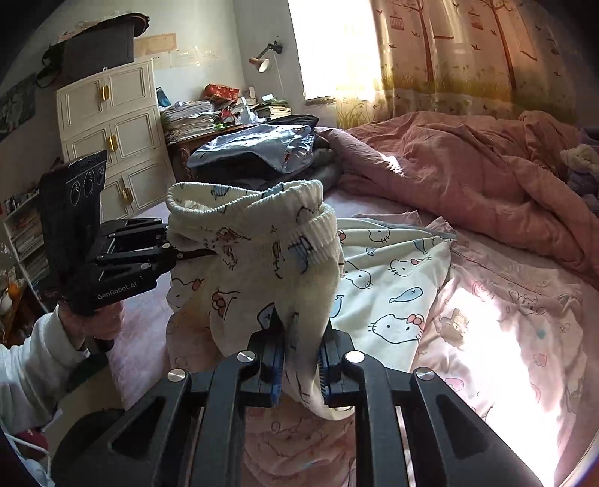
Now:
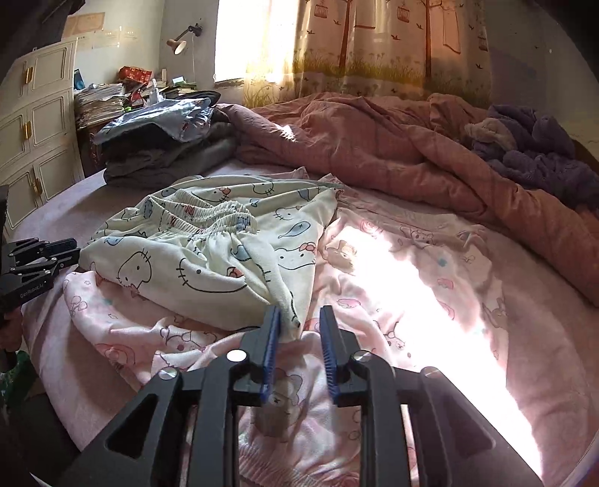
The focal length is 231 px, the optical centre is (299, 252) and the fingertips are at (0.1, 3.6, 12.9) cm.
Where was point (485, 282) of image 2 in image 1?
[573, 359]
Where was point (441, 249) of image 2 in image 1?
[543, 317]
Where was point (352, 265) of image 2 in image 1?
[463, 337]
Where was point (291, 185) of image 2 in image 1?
[407, 233]
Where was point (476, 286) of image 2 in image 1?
[565, 366]
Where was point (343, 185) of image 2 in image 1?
[455, 232]
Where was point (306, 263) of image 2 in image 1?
[410, 338]
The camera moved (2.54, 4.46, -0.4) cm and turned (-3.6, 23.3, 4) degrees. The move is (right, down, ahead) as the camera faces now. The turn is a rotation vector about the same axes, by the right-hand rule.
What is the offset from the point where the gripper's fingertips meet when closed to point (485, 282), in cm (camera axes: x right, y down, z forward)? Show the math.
Same point in image 1: (573, 359)
Lens distortion: too large to triangulate
Depth by eye ≈ 17.4 cm
Right of the camera ≈ 18.7 cm
Down from the camera ≈ 3.0 cm
Offset = (right, down, depth) - fingertips = (18.7, 3.0, 17.4) - (0.1, 3.6, 12.9) = (18.6, -0.6, 4.5) cm
Between the fingers? no
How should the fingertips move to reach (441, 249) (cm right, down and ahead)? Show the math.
Same point in image 1: (543, 317)
Lens distortion: too large to triangulate
Depth by eye ≈ 23.1 cm
Right of the camera ≈ 16.6 cm
Down from the camera ≈ -0.4 cm
Offset = (right, down, depth) - fingertips = (16.6, -0.4, 23.1) - (0.1, 3.6, 12.9) = (16.5, -4.0, 10.2) cm
Between the fingers? no
